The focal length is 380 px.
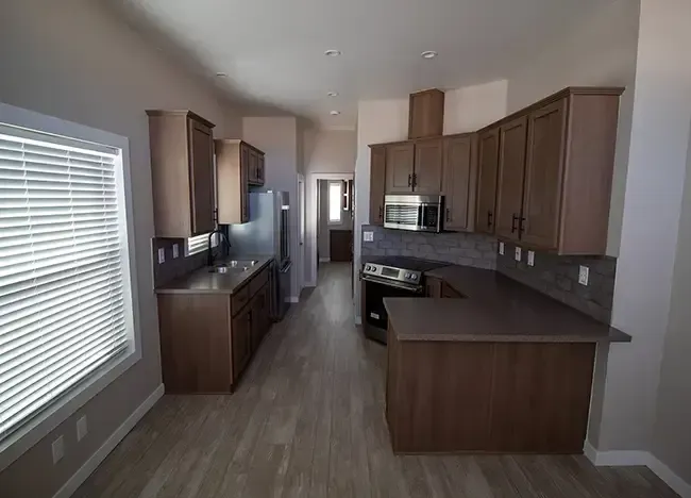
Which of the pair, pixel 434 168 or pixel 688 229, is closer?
pixel 688 229

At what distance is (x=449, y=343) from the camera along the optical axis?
2.33m

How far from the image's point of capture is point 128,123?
2.70 m

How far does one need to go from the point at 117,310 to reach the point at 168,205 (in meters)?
0.89

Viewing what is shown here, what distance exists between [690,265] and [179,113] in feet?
11.5

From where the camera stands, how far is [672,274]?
2.19 meters

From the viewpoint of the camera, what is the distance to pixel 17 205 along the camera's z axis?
1778 mm

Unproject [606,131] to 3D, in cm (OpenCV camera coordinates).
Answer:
(148, -67, 217)

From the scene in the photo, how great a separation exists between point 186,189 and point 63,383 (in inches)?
61.7

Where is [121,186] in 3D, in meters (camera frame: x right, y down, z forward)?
(-1.52, -0.42, 2.61)

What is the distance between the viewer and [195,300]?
3145 mm

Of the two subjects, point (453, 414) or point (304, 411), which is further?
point (304, 411)

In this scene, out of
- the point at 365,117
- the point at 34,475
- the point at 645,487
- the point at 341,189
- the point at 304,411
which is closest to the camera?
the point at 34,475

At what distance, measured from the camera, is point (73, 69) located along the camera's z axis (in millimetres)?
2148

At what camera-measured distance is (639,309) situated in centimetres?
222

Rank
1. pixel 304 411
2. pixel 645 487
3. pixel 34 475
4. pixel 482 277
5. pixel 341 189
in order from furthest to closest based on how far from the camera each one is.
1. pixel 341 189
2. pixel 482 277
3. pixel 304 411
4. pixel 645 487
5. pixel 34 475

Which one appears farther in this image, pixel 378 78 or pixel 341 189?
pixel 341 189

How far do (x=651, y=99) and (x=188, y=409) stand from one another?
3.66 meters

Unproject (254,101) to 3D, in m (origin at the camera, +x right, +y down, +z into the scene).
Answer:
(-1.13, -1.83, 4.75)

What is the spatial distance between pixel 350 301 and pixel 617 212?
436cm

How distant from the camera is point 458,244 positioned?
169 inches

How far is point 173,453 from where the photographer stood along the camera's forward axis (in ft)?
8.06

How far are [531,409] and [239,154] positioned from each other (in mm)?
3529
